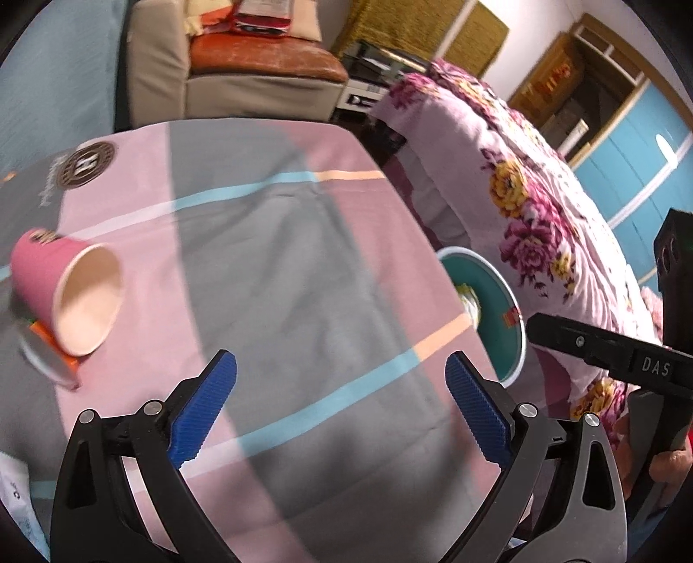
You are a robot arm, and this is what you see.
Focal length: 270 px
Question: What's the range from the camera to point 307,350? Reply in plain English.
Answer: I'd say 0.188 meters.

Question: How far does point 498,91 sit from point 234,406? Reply in plain English.
Answer: About 3.271 meters, straight-line.

Question: Would you say point 252,474 or point 246,134 is farther from the camera? Reply in plain English.
Answer: My answer is point 246,134.

Question: Which is closest to the camera between point 234,406 and point 387,128? Reply in plain English.
Answer: Point 234,406 is nearer.

Question: Report the depth value at point 498,91. Reply in plain English.
Answer: Roughly 1.905 meters.

Question: Can you tell if point 175,153 is more than 0.5 meters away from the camera? Reply YES or NO.
Answer: NO

Question: Work out how far point 307,350 is from point 252,474. Reply in plain English.
Answer: Just about 0.099 meters.

